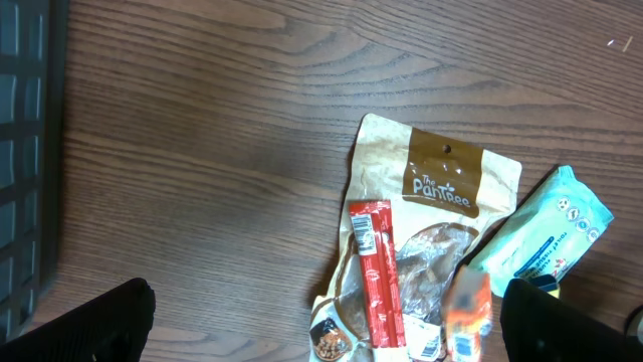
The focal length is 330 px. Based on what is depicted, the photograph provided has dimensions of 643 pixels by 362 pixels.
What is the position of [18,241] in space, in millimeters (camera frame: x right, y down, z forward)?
(-195, 38, 206)

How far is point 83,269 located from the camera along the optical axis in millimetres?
272

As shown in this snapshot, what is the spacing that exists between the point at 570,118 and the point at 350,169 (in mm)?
205

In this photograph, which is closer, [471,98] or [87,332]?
[87,332]

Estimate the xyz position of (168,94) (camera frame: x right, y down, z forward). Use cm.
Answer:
(-11.8, -6.7, 24.8)

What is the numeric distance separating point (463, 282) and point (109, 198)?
1.010 ft

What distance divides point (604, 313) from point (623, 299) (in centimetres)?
2.5

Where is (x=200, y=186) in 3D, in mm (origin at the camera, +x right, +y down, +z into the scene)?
(-101, 4, 267)

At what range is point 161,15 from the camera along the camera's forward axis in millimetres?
235

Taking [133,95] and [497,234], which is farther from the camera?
[497,234]

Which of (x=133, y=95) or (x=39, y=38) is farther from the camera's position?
(x=133, y=95)

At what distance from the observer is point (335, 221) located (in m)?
0.29

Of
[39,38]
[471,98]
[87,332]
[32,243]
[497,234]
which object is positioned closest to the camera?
[87,332]

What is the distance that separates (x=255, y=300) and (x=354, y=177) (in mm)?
144

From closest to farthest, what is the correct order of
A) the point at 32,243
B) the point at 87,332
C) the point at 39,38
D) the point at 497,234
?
the point at 87,332
the point at 39,38
the point at 32,243
the point at 497,234

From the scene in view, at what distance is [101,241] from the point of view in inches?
10.54

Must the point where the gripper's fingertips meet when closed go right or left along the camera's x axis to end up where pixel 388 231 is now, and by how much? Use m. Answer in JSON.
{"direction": "right", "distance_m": 0.053}

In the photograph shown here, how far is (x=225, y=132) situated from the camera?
259 mm

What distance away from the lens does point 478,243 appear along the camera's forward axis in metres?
0.31

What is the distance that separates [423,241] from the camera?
27.7 centimetres

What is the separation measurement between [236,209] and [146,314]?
0.643ft

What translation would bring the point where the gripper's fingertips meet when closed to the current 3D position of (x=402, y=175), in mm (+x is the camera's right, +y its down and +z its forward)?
(64, -39, 167)

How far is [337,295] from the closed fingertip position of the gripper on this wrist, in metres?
0.19

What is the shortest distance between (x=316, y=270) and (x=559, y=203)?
0.739 ft

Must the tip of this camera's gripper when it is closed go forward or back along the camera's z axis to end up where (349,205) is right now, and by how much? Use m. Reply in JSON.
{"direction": "forward", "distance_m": 0.168}

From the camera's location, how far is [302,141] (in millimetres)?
268

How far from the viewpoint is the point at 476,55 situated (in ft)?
0.88
